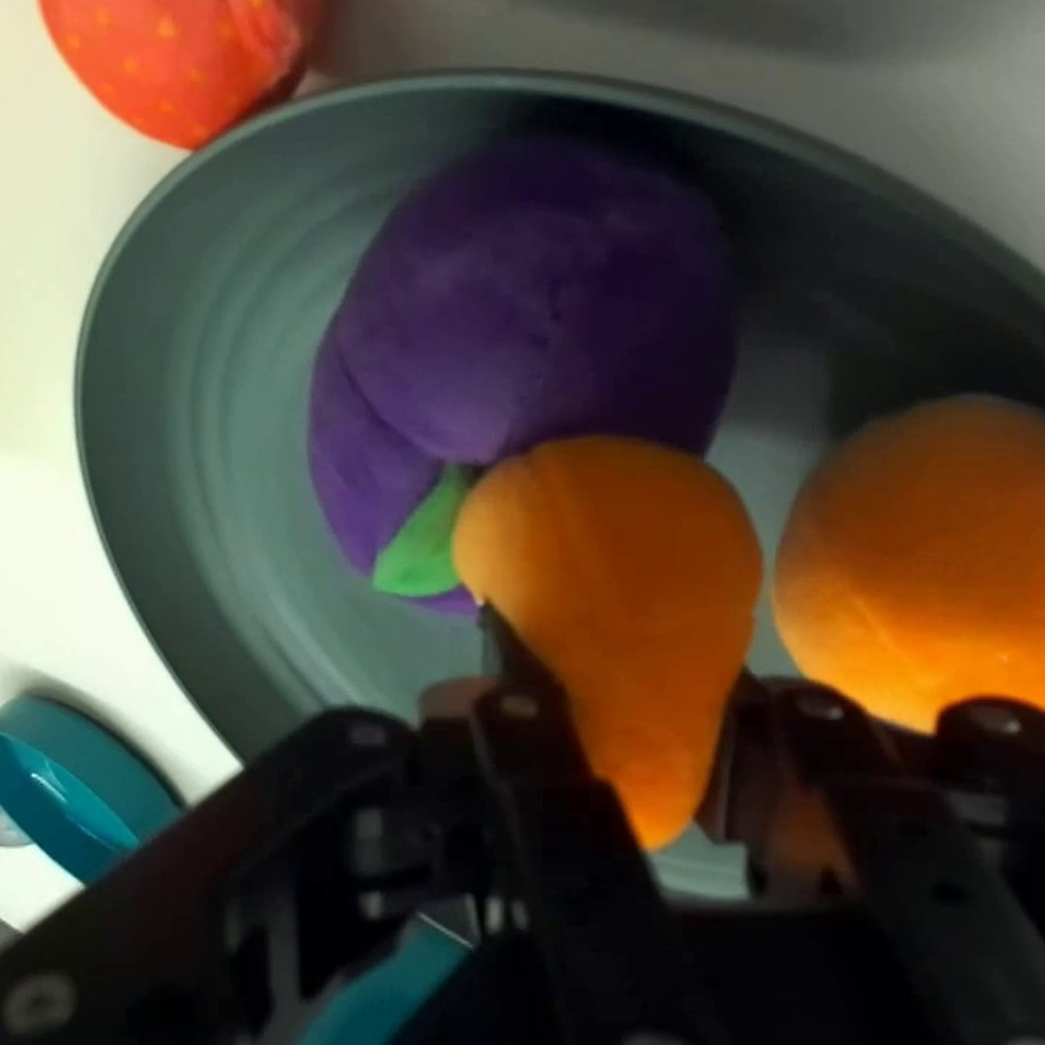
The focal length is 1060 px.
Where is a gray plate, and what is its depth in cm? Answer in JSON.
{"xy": [243, 566], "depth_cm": 29.3}
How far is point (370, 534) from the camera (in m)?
0.173
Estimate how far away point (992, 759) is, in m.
0.115
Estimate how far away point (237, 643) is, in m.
0.302
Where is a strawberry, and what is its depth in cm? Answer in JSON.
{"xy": [170, 60], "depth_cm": 16.5}
